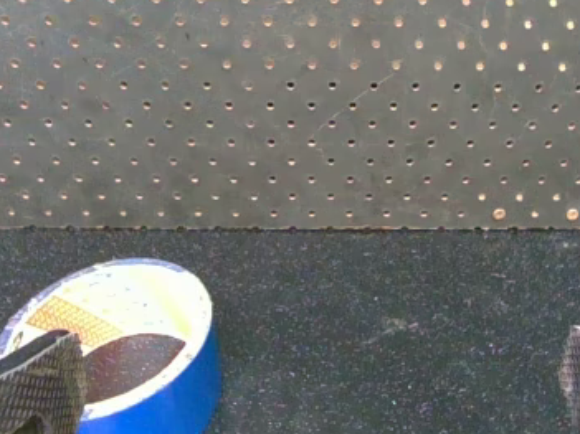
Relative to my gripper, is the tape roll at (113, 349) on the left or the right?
Left.

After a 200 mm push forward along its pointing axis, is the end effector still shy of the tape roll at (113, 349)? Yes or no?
No.

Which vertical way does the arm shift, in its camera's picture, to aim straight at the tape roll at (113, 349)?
Down.

